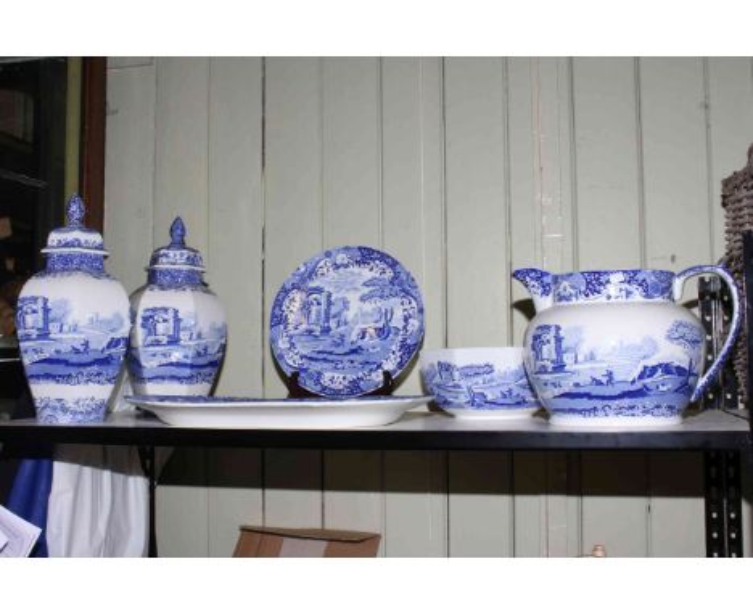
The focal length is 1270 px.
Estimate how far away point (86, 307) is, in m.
2.11
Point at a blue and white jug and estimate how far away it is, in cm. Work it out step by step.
Position in the image: (618, 346)
Edge pixels: (525, 343), (731, 347)
Apparent size = √((731 − 525)² + (347 − 343)²) = 206 px
Physical size ≈ 31.7 cm
Depth = focal length × physical size / apparent size = 1270 × 31.7 / 206 = 195.4 cm
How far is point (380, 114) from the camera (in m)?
2.51
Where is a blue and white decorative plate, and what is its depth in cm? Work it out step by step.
Position in the image: (346, 322)
Edge pixels: (282, 368), (411, 275)
Apparent size = √((411 − 282)² + (368 − 275)²) = 159 px
Physical size ≈ 29.2 cm
Depth = focal length × physical size / apparent size = 1270 × 29.2 / 159 = 233.2 cm
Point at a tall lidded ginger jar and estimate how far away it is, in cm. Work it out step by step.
Position in the image: (73, 325)
Edge pixels: (69, 421), (76, 195)
Apparent size = √((76 − 69)² + (421 − 195)²) = 226 px
Physical size ≈ 37.9 cm
Depth = focal length × physical size / apparent size = 1270 × 37.9 / 226 = 213.0 cm
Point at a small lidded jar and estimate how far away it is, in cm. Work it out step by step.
Position in the image: (176, 325)
Edge pixels: (174, 394), (179, 217)
Apparent size = √((179 − 174)² + (394 − 217)²) = 177 px
Physical size ≈ 31.8 cm
Depth = focal length × physical size / apparent size = 1270 × 31.8 / 177 = 228.2 cm
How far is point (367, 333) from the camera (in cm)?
232.0
